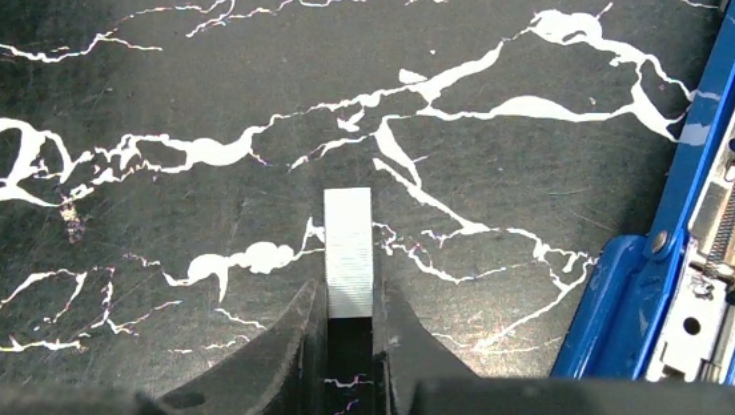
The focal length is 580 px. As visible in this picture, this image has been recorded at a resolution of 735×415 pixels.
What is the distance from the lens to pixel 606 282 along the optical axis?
0.470ft

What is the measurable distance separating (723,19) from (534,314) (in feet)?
0.350

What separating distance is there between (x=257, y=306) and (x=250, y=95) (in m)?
0.061

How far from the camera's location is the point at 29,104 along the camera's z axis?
0.172m

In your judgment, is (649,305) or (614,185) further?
(614,185)

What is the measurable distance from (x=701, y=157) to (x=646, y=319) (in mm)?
41

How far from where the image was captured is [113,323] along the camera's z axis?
0.154 m

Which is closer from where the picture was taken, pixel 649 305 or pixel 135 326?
pixel 649 305

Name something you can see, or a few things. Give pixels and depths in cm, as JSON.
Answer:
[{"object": "staples", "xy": [352, 240], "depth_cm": 15.3}]

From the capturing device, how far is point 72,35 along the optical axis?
177 millimetres

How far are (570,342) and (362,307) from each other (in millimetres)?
54

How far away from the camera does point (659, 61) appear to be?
0.168 metres

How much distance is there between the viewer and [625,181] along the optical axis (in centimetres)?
15.9

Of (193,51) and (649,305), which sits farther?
(193,51)

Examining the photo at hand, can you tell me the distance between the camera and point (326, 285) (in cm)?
13.8

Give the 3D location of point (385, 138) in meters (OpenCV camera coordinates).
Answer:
(0.005, -0.019, 0.165)

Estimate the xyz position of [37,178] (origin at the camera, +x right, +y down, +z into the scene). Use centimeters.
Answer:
(-9.4, -0.8, 16.6)

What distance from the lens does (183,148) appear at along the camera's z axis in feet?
0.546
